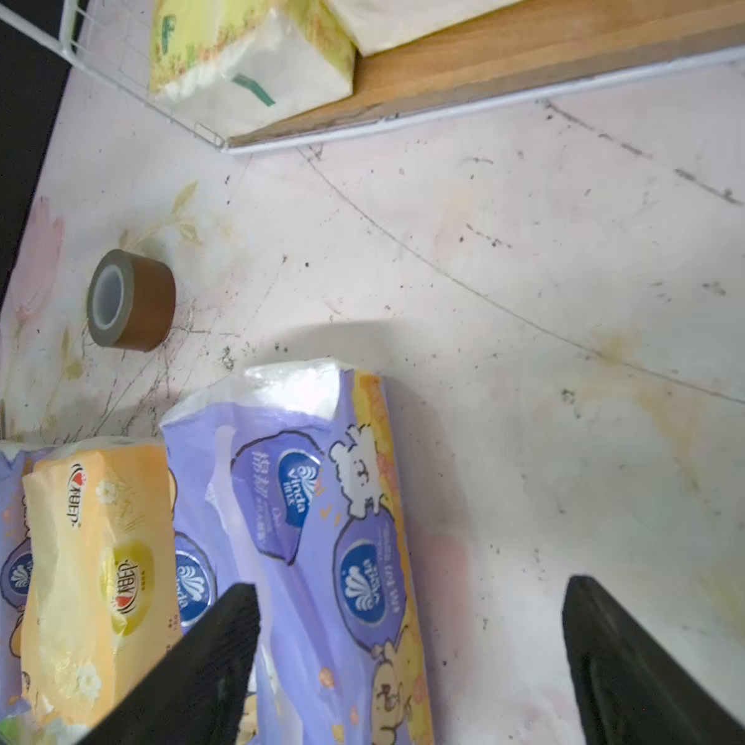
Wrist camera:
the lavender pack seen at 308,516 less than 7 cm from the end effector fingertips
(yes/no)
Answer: yes
